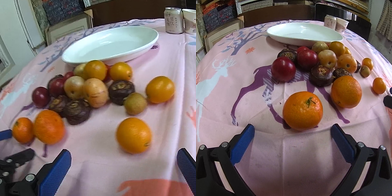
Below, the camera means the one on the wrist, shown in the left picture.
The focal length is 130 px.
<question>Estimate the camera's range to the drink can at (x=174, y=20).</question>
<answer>It's about 0.313 meters away.</answer>
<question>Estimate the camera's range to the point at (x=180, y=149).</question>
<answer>It's about 0.087 meters away.</answer>
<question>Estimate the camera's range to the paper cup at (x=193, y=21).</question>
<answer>It's about 0.274 meters away.</answer>
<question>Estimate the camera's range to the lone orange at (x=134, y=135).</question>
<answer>It's about 0.116 meters away.</answer>
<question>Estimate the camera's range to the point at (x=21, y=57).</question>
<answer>It's about 1.265 meters away.</answer>
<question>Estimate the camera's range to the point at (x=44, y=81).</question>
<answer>It's about 0.351 meters away.</answer>
